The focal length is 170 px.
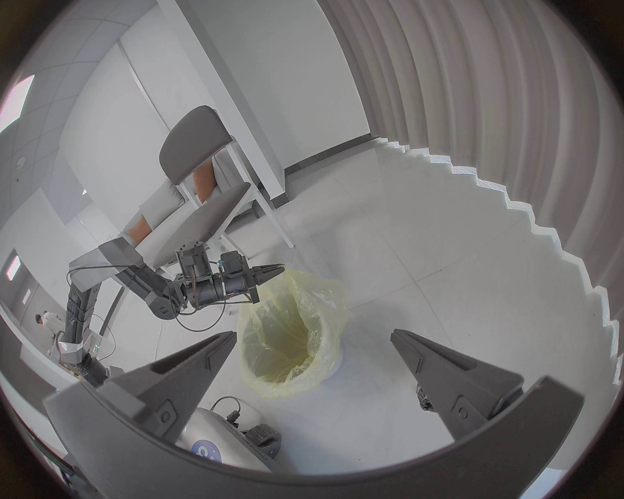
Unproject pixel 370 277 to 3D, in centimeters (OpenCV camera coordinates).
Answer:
(22.6, 10.5, 62.5)

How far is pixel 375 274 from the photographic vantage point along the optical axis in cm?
62.4

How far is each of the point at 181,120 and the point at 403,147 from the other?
66.73 inches

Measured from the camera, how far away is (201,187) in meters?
1.08

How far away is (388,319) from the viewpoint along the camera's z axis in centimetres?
49.2

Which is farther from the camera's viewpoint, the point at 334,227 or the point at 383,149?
the point at 383,149

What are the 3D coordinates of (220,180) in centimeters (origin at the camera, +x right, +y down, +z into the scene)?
(-68.9, -53.1, 113.0)

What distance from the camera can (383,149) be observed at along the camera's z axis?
143.7 centimetres

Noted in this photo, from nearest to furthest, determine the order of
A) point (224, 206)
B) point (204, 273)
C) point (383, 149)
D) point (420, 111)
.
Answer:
point (204, 273) → point (224, 206) → point (420, 111) → point (383, 149)

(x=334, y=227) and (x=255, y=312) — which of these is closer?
(x=255, y=312)

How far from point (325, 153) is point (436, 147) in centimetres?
123.8

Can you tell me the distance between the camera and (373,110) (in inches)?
54.53

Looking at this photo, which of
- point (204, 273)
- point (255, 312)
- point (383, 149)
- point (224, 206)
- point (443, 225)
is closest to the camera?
point (204, 273)

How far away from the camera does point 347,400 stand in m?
0.38

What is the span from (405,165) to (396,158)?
191mm

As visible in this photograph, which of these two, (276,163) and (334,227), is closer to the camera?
(334,227)

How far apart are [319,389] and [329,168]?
170.5 cm

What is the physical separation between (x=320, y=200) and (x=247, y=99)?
1.40 metres

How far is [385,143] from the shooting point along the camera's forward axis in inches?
60.49

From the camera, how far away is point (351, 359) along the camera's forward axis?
0.46 meters

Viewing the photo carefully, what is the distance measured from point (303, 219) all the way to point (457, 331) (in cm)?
99.8

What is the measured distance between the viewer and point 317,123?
1580 mm

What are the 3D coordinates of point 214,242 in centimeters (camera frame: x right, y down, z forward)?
(-27.1, -2.3, 43.1)
